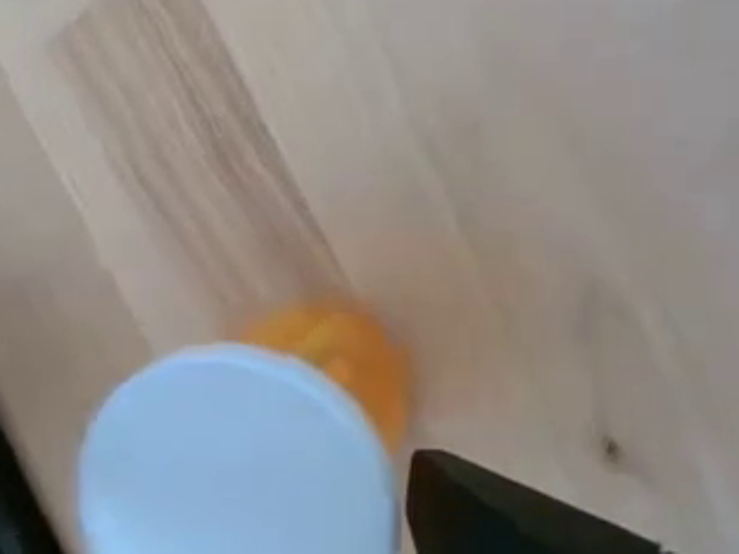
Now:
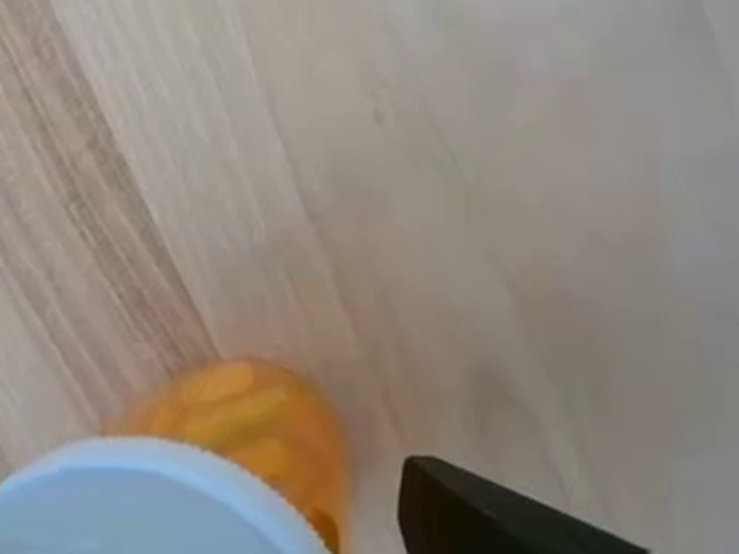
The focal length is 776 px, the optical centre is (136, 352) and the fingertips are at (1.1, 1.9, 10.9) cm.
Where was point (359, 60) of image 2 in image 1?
[465, 5]
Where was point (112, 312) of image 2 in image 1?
[252, 249]
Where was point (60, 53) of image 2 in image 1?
[205, 31]
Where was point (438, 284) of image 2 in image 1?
[541, 202]
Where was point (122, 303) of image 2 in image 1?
[260, 240]
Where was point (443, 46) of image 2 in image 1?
out of view
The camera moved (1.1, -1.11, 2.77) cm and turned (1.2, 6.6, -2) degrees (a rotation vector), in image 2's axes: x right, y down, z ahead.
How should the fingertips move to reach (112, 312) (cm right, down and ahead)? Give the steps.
Match in image 1: (252, 249)
Lens distortion: small
With the camera's turn undone = (252, 249) rotated by (-1.2, -6.6, 2) degrees = (165, 269)
Disparity in x = 165 - 112 = 53 px
Pixels from centre = 165 - 136 = 29 px
Depth = (focal length * move right - pixels from centre * move ahead) / disparity = (776 * 1.1 - 29 * 2.77) / 53 = (853.6 - 80.33) / 53 = 773.27 / 53 = 14.6 cm
Right of the camera = (x - centre x) * depth / focal length = (112 - 136) * 14.6 / 776 = -0.5 cm
Down from the camera = (y - centre y) * depth / focal length = (312 - 352) * 14.6 / 776 = -0.8 cm
From the fingertips = (right, down, depth) - fingertips = (-0.5, -0.8, 14.6) - (1.1, 1.9, 10.9) = (-1.6, -2.7, 3.7) cm
Between the fingers? no
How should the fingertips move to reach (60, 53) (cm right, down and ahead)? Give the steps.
Match in image 1: (205, 31)
Lens distortion: small
With the camera's turn undone = (205, 31) rotated by (-1.2, -6.6, 2) degrees = (126, 52)
Disparity in x = 126 - 60 = 66 px
Pixels from centre = 126 - 136 = -10 px
Depth = (focal length * move right - pixels from centre * move ahead) / disparity = (776 * 1.1 - (-10) * 2.77) / 66 = (853.6 - (-27.7)) / 66 = 881.3 / 66 = 13.4 cm
Right of the camera = (x - centre x) * depth / focal length = (60 - 136) * 13.4 / 776 = -1.3 cm
Down from the camera = (y - centre y) * depth / focal length = (53 - 352) * 13.4 / 776 = -5.2 cm
From the fingertips = (right, down, depth) - fingertips = (-1.3, -5.2, 13.4) - (1.1, 1.9, 10.9) = (-2.4, -7.1, 2.5) cm
Between the fingers? no
